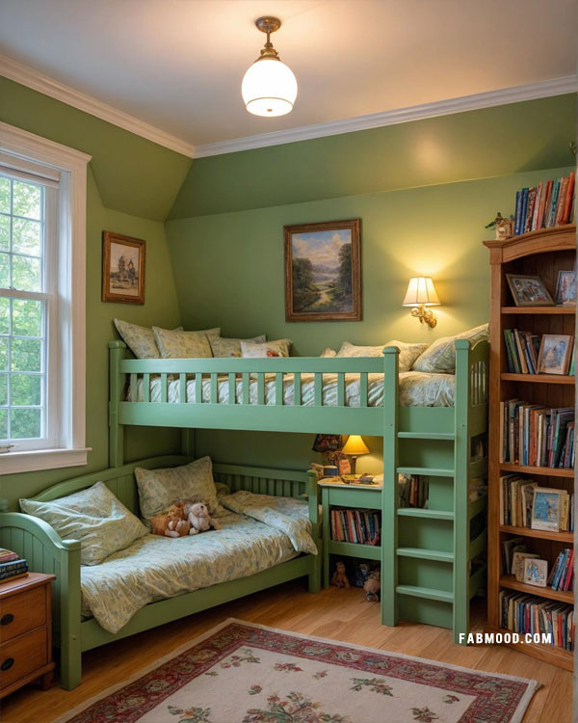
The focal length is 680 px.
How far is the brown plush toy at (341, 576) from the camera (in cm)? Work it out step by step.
Opposite edges: (337, 561), (344, 588)
Physical size ≈ 16.6 cm
Apparent size = √((344 - 337)² + (588 - 561)²) = 28 px
Distance = focal length × physical size / apparent size = 680 × 16.6 / 28 = 403.1 cm
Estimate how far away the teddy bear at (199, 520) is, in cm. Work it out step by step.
Opposite edges: (188, 532), (219, 525)
Physical size ≈ 17.9 cm
Apparent size = √((219 - 188)² + (532 - 525)²) = 32 px
Distance = focal length × physical size / apparent size = 680 × 17.9 / 32 = 380.4 cm
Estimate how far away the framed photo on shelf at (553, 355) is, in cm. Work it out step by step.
Opposite edges: (555, 334), (555, 375)
Physical size ≈ 19.5 cm
Apparent size = 375 - 334 = 41 px
Distance = focal length × physical size / apparent size = 680 × 19.5 / 41 = 323.4 cm
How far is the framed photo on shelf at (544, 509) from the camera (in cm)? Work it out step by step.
Opposite edges: (546, 488), (546, 532)
Physical size ≈ 21.0 cm
Apparent size = 532 - 488 = 44 px
Distance = focal length × physical size / apparent size = 680 × 21.0 / 44 = 324.5 cm
